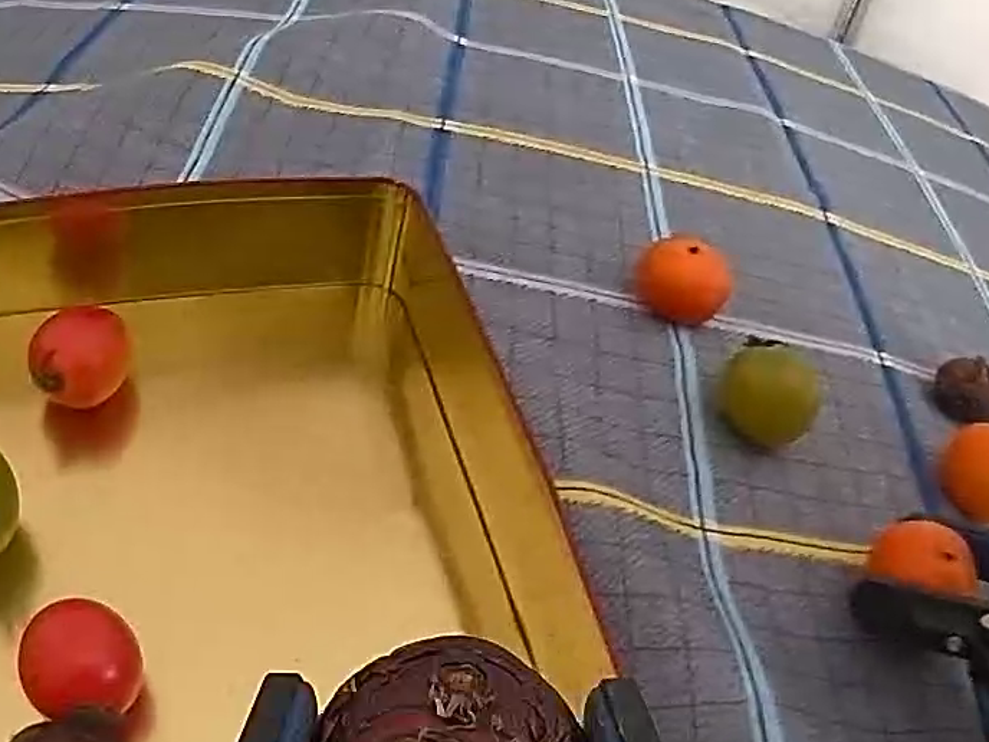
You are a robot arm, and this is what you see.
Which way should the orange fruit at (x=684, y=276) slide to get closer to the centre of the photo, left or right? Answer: left
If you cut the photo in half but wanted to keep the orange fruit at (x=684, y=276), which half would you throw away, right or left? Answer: left
